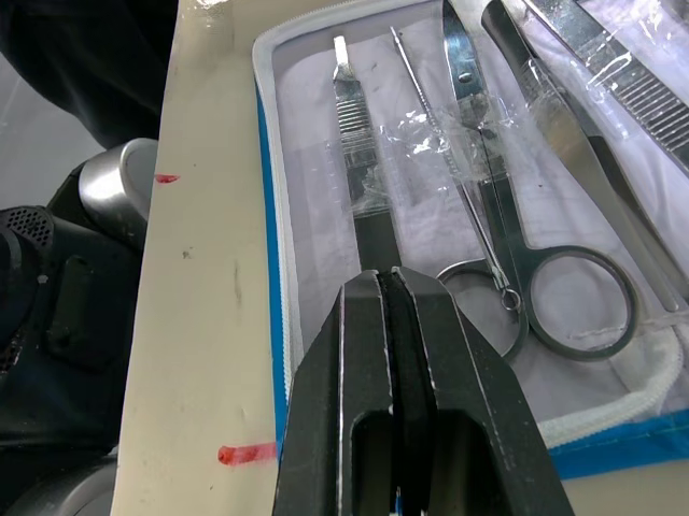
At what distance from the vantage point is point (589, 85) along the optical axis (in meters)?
0.119

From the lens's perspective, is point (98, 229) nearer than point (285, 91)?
No

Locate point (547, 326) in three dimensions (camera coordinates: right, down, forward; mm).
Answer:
(45, 16, 93)

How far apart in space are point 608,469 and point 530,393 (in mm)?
18

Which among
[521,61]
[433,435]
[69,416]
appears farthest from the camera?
[69,416]

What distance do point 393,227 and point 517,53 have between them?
0.070 m

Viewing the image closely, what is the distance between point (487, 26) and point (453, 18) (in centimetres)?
1.3

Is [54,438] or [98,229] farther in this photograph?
[98,229]

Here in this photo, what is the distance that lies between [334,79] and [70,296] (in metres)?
0.183

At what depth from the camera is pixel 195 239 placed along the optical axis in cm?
12.6

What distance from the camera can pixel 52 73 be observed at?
644 millimetres

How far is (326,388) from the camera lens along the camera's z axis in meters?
0.062

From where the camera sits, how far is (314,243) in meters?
0.116

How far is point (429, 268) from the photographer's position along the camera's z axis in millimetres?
108

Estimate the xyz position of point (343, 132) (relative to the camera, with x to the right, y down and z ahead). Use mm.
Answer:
(0, -38, 133)

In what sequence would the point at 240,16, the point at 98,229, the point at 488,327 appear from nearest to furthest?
the point at 488,327 < the point at 240,16 < the point at 98,229

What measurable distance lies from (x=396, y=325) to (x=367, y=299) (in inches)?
0.50

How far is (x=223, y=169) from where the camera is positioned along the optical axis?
0.451ft

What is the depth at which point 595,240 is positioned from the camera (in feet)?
0.327

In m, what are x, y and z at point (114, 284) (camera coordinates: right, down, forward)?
(-0.138, 0.018, 0.254)

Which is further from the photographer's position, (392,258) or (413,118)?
(413,118)

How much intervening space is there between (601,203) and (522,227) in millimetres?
19

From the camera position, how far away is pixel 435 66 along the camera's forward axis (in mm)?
139
